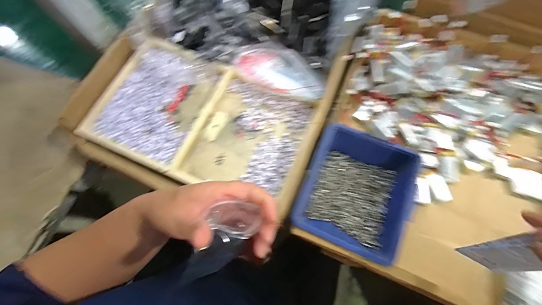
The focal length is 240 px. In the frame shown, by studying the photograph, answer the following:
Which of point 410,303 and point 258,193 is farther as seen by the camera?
point 410,303

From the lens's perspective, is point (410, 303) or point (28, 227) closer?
point (28, 227)

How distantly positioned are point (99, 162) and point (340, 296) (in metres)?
0.97

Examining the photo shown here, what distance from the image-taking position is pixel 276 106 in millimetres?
384

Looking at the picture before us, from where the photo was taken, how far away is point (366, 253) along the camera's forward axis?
0.905 feet

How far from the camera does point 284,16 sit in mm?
363

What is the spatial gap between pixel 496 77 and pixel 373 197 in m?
0.25

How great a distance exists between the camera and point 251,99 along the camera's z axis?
391 mm

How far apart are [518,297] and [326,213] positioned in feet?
0.79

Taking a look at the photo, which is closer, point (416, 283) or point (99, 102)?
point (416, 283)

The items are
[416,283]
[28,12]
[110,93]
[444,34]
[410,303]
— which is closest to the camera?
[416,283]

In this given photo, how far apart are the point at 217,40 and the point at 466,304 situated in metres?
0.46

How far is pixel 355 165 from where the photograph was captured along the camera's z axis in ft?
1.10

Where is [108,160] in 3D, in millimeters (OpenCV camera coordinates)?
(-231, 11, 341)

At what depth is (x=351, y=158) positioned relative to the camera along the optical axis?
339mm

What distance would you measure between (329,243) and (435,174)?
18.6 cm

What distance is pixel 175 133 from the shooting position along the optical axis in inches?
14.69

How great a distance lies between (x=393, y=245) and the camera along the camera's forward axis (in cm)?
27.1

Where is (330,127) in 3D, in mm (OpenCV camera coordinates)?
(77, -33, 309)

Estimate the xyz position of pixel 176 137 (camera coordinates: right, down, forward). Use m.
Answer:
(-0.147, -0.024, 0.370)

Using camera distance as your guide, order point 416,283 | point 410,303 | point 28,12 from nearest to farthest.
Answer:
point 416,283 → point 28,12 → point 410,303

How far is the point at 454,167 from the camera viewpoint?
0.33m

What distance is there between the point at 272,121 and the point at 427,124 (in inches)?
9.05
